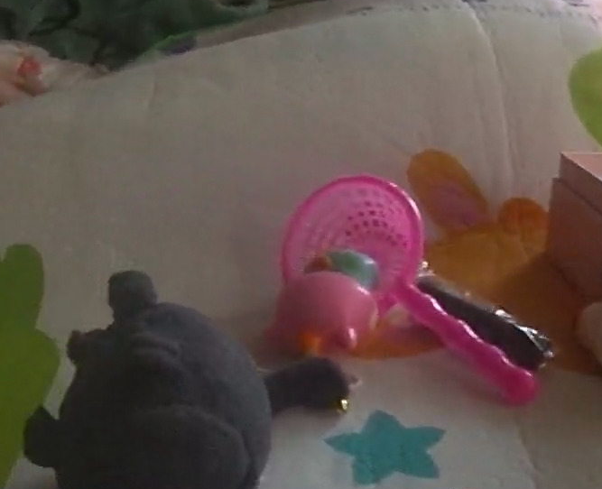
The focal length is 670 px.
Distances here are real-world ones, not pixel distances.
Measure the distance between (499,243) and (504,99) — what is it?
0.366 ft

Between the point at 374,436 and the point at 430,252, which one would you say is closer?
the point at 374,436

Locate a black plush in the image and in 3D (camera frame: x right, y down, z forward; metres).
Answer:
(159,437), at (-0.039, 0.053, 0.179)

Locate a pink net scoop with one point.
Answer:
(357,229)

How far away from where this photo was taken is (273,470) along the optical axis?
9.65 inches

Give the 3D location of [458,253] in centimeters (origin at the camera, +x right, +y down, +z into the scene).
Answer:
(9.7, 0.4, 40.6)

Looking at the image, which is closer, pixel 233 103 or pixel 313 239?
pixel 313 239

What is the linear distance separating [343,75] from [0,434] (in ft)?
1.028

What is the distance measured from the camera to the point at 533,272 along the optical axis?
396 mm

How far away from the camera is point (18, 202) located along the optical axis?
1.279ft

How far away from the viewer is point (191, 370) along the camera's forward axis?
19.2 cm

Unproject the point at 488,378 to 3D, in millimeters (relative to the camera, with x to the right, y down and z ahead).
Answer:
(86, 59, 295)

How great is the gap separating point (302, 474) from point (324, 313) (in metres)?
0.082

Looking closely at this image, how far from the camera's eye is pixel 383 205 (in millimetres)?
349

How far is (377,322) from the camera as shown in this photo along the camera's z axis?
0.344 meters

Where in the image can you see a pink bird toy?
(321, 310)

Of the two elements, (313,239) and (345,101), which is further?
(345,101)

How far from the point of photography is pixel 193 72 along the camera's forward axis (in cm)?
44.8

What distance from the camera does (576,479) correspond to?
0.232 metres

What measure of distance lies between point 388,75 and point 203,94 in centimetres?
12.6
